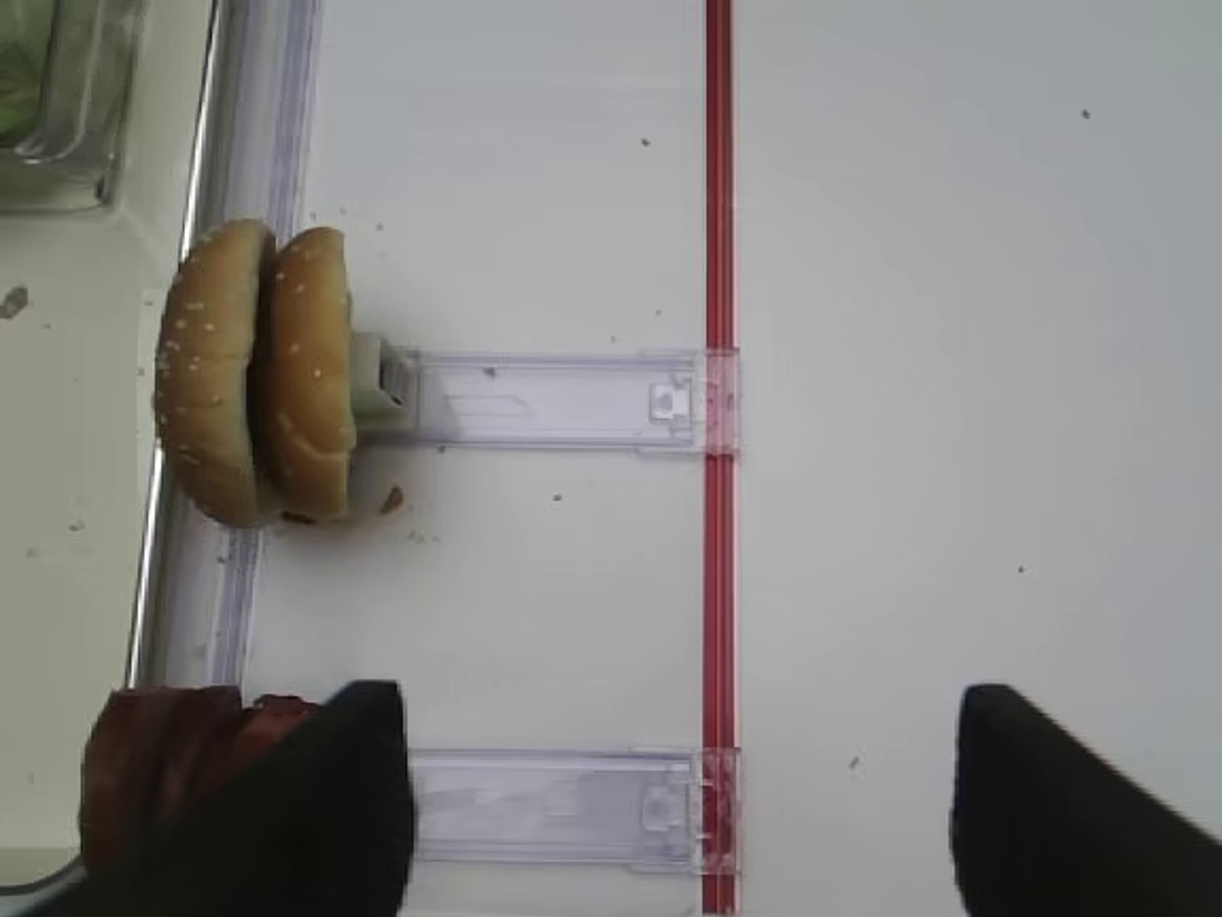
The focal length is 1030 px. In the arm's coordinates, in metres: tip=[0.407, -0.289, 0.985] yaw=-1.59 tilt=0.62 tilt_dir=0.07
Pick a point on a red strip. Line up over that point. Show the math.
Red strip: pixel (718, 525)
Spot straight below the gripper: (721, 740)
Gap right in the image ≈ 0.000 m
Gap up in the image ≈ 0.073 m
Image right, in the arm's axes = (cos(yaw), sin(yaw)) = (cos(-1.59), sin(-1.59)) = (-0.019, -1.000)
Image up, in the arm's axes = (-sin(yaw), cos(yaw)) = (1.000, -0.019)
Move = gap right * image right + gap up * image up = 0.000 * (-0.019, -1.000) + 0.073 * (1.000, -0.019) = (0.073, -0.001) m
Goal = tip + move = (0.407, -0.289) + (0.073, -0.001) = (0.480, -0.290) m
Length of the move = sqrt(0.073^2 + (-0.001)^2) = 0.073 m
Lined up before moving (within 0.02 m)? 0.073 >= 0.02, so no
